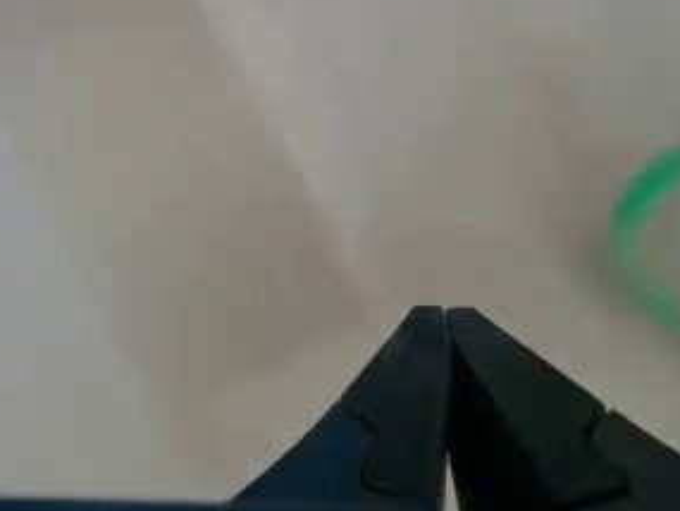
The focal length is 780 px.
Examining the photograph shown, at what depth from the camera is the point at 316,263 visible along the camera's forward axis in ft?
0.46

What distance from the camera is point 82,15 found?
0.14 meters

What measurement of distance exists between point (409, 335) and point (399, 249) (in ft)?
0.14

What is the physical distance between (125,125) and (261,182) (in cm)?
2.7

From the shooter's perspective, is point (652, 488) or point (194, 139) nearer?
point (652, 488)

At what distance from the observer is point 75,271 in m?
0.15

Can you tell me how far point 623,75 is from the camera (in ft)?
0.42

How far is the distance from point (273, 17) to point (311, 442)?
88 mm

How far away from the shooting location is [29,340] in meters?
0.15

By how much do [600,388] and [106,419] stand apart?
9.3 cm

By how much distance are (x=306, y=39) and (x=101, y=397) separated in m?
0.08

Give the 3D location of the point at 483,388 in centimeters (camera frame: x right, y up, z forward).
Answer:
(1.5, -1.4, 8.1)

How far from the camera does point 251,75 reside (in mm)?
136

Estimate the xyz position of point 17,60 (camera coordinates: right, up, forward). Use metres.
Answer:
(-0.060, 0.036, 0.142)

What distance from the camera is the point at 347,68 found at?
134 mm

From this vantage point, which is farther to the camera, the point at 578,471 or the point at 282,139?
the point at 282,139

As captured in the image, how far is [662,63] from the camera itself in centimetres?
12.6

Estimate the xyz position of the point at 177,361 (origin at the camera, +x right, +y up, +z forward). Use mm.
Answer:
(-31, -20, 148)

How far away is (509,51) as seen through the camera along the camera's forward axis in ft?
0.42

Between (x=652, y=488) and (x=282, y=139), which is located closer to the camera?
(x=652, y=488)

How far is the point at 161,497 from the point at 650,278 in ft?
0.33
